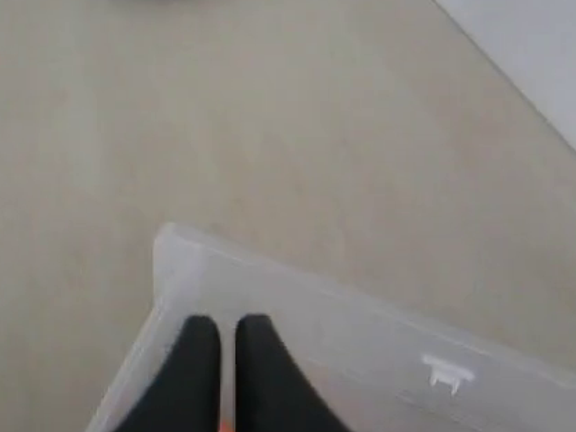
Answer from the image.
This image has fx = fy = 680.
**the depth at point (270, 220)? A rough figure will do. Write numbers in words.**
Five hundred eight millimetres

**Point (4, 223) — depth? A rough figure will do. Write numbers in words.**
Four hundred sixty-five millimetres

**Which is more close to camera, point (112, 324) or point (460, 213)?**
Point (112, 324)

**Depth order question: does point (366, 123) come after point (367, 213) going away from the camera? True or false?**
True

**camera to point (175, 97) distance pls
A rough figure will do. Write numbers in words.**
Five hundred ninety-six millimetres

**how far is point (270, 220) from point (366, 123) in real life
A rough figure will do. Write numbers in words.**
One hundred fifty-nine millimetres

